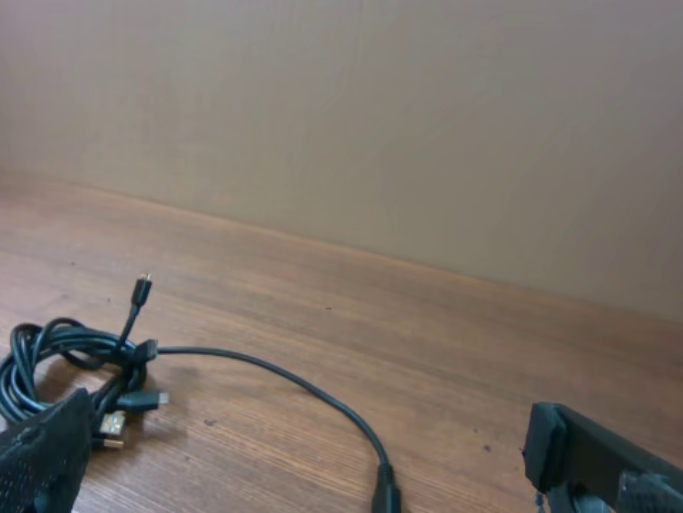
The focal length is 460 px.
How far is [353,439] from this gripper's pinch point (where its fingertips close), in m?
0.268

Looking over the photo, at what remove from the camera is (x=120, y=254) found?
56.4 centimetres

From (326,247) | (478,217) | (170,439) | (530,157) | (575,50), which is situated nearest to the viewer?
(170,439)

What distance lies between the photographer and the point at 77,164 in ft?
2.532

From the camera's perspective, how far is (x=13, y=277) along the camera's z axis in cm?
48.5

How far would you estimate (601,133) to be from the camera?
0.526m

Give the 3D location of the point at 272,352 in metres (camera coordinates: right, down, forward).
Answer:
(-0.064, 0.089, 0.425)

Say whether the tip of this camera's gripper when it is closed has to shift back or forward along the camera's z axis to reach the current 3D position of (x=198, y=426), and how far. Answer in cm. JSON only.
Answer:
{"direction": "forward", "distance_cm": 23.9}

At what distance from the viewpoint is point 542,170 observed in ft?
1.829

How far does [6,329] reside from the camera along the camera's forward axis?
0.404 meters

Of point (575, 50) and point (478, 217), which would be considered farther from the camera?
point (478, 217)

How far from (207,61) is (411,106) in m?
0.294

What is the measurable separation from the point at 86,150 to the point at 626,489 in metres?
0.862

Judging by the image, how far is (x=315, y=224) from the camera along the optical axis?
67.6 centimetres

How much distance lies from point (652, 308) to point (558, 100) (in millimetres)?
276

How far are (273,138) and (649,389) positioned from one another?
52.1 cm

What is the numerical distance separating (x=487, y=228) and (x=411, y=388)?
0.913 ft

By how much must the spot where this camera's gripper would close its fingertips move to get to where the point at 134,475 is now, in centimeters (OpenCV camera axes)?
(-12.9, 10.7, 19.6)

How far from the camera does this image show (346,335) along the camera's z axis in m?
0.464

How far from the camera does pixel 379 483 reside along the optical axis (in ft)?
1.008

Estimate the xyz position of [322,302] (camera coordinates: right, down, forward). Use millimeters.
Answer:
(-22, 52, 517)

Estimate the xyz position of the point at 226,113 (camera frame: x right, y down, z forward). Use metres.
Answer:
(-0.165, -0.205, 0.653)

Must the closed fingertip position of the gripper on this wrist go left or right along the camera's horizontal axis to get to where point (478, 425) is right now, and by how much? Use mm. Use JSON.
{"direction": "right", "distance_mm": 114}

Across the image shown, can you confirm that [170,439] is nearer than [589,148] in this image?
Yes

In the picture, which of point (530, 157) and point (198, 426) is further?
point (530, 157)

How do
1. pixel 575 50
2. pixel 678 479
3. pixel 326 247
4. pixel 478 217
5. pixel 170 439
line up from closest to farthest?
1. pixel 678 479
2. pixel 170 439
3. pixel 575 50
4. pixel 478 217
5. pixel 326 247

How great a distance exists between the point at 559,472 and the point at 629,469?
20mm
